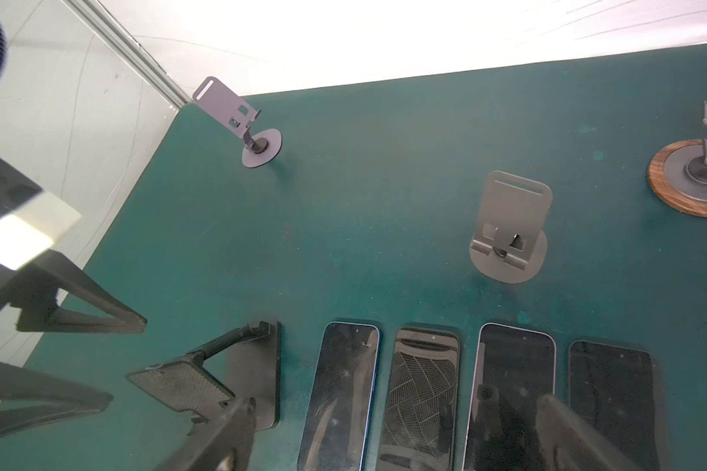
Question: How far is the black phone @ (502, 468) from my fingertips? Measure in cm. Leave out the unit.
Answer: 23.0

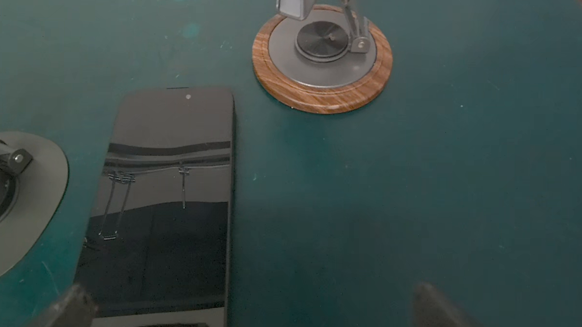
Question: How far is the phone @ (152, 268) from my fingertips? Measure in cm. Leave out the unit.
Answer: 7.7

